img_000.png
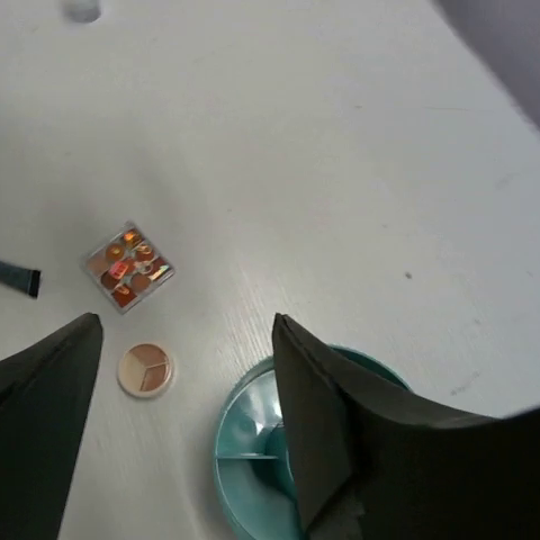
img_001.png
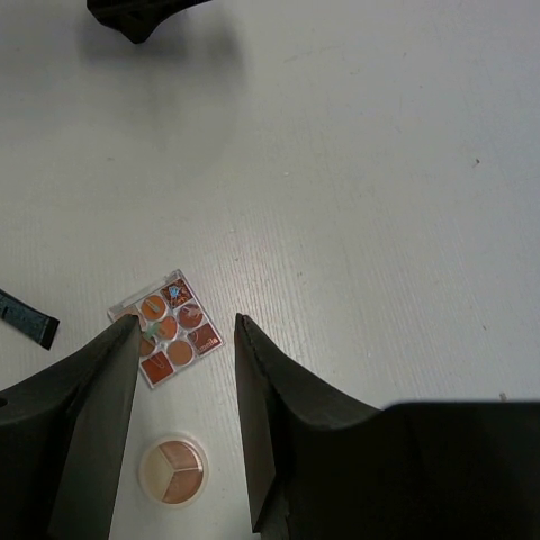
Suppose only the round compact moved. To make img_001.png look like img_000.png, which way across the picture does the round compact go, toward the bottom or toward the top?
toward the top
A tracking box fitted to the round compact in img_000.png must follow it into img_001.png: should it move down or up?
down
